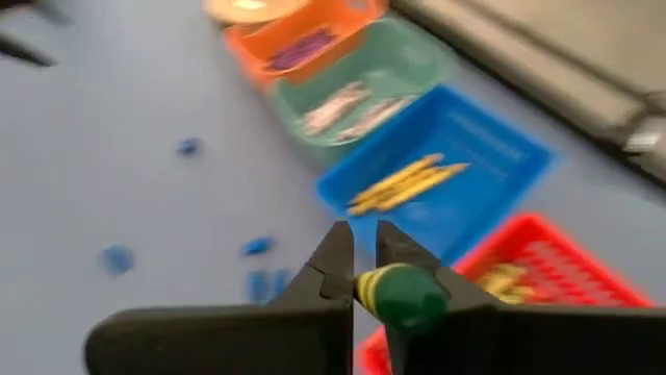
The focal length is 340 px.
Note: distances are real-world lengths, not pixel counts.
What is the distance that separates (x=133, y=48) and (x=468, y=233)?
0.469m

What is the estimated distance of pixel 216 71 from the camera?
0.409 meters

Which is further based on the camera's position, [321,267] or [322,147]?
[322,147]

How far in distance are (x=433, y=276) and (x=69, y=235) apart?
359 millimetres

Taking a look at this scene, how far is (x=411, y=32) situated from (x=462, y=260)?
0.746 ft

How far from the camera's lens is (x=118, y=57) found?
43.9 centimetres

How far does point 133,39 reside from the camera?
1.500ft

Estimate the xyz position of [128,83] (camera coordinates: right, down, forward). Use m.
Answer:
(-0.248, -0.125, 0.411)

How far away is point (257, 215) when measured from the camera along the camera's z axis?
0.307m

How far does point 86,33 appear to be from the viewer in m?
0.471

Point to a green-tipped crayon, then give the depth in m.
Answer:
[401,294], 0.062 m

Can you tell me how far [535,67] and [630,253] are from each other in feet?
0.697

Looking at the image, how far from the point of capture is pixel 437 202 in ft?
0.977

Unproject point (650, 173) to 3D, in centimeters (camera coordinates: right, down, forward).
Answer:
(27.0, -1.1, 28.3)

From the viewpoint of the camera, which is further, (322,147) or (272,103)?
(272,103)

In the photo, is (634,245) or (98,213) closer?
(634,245)

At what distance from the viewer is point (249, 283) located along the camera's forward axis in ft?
0.904

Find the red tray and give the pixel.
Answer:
(541, 265)

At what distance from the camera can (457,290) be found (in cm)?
6.4
